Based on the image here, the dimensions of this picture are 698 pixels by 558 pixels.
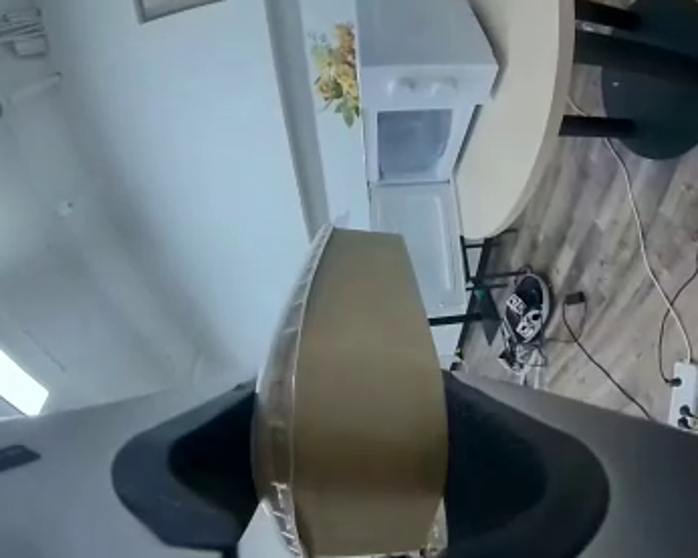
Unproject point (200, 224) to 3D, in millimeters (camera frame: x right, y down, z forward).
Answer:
(-1124, -384, 2141)

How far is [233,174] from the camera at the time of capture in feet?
6.034

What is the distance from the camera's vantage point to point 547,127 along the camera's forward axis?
334mm

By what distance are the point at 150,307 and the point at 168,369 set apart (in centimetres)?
69.5

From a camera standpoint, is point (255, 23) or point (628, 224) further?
point (255, 23)

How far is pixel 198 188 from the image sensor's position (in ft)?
6.297

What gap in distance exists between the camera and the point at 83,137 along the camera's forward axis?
5.312 ft

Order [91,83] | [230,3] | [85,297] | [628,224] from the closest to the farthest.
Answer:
1. [628,224]
2. [230,3]
3. [91,83]
4. [85,297]

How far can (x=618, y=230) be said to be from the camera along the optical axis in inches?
38.33

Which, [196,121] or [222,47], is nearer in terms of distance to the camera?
[222,47]

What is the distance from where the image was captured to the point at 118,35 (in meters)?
1.160

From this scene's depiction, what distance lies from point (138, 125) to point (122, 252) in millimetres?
1163

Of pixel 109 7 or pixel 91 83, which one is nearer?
pixel 109 7

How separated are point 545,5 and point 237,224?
217.5 centimetres

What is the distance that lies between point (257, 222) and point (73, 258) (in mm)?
1447

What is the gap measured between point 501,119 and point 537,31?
0.602ft

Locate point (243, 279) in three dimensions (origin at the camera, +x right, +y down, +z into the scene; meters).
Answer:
(-0.903, 0.015, 2.540)

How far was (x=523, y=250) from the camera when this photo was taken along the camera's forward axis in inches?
73.24

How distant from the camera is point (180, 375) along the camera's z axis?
118.51 inches

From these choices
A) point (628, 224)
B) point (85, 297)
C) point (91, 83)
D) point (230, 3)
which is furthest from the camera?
point (85, 297)

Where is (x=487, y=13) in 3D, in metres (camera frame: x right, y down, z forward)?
(0.266, -0.495, 0.408)

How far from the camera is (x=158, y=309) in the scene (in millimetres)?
2716

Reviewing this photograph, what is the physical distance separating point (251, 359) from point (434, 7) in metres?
3.680
